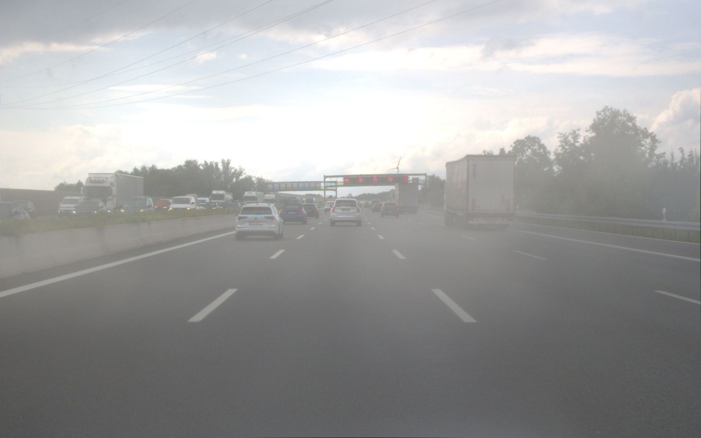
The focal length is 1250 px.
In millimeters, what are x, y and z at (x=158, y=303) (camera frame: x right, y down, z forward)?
(-2836, 1330, 18735)

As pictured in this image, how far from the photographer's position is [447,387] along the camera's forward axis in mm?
10500

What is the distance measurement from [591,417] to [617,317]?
8119 mm

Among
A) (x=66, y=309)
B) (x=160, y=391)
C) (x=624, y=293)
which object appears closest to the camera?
(x=160, y=391)

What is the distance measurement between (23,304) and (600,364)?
391 inches

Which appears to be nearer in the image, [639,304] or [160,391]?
[160,391]

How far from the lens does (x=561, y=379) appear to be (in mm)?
10805

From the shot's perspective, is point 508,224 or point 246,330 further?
point 508,224

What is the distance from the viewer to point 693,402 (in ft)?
31.8

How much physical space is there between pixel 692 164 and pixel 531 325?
61.4 meters

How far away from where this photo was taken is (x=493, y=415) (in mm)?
9060

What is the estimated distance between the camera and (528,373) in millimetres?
11301

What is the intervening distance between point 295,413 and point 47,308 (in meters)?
9.62

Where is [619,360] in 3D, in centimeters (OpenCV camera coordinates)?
(263, 141, 1211)

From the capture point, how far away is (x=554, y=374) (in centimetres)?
1133

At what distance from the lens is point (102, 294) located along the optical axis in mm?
20712

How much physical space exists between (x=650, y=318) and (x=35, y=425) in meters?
9.99

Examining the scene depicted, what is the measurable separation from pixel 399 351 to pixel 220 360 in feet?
6.27

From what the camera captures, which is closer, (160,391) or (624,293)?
(160,391)

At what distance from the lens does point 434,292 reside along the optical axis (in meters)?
21.0

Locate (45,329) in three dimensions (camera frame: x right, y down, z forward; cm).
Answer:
(-364, 137, 1501)

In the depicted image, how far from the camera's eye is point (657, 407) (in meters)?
9.34

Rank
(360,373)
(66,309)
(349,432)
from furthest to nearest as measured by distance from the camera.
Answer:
(66,309) > (360,373) > (349,432)
